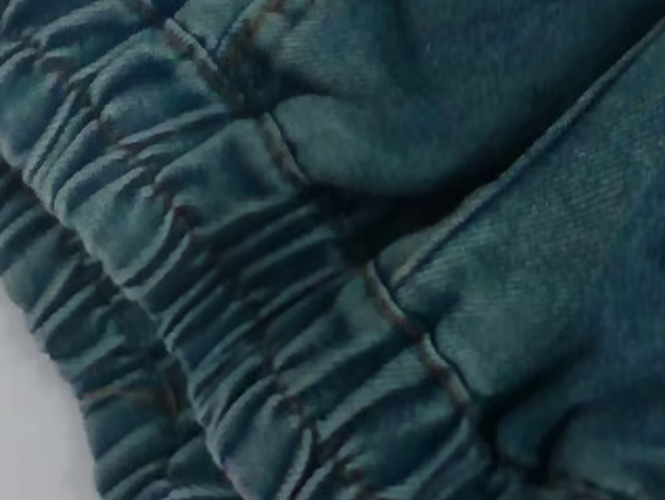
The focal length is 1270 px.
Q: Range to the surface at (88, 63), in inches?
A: Approx. 9.2 in.
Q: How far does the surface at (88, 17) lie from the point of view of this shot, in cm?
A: Approx. 23.5 cm.
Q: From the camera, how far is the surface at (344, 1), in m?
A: Approx. 0.226 m.
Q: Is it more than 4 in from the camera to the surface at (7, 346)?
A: Yes.
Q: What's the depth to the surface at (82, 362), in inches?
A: Approx. 9.2 in.
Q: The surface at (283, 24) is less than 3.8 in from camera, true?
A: No.
